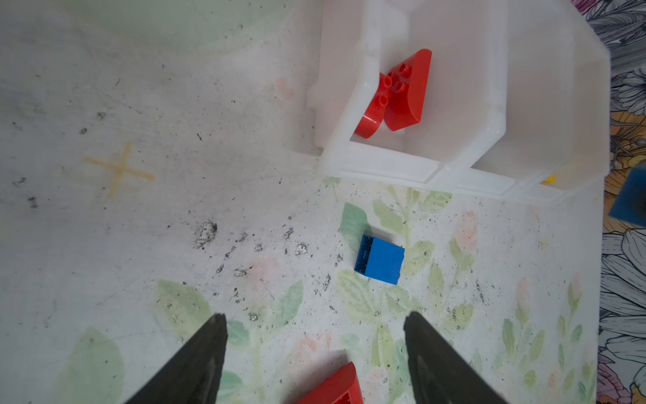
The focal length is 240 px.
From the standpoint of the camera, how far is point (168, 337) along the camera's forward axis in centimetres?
14.4

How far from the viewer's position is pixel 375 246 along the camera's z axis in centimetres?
20.1

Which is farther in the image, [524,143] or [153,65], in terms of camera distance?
[524,143]

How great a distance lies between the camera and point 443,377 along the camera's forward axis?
0.072 meters

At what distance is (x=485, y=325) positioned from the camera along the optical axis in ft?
0.981

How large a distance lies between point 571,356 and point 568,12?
48.7cm

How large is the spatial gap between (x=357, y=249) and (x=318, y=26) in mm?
176

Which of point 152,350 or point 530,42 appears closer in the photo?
point 152,350

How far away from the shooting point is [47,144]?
118 millimetres

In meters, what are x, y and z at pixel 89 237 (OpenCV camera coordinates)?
(-0.126, 0.018, 0.126)

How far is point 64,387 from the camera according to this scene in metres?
0.123

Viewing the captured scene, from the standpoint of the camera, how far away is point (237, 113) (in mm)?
161

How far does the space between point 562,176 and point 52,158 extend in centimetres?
49.1

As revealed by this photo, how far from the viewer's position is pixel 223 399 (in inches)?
6.27

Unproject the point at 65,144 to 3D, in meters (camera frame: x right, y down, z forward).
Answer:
(-0.135, -0.029, 0.121)

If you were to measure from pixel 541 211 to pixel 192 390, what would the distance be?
0.477m

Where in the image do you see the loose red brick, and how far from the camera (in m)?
(330,389), 0.183 m

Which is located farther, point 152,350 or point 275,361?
point 275,361
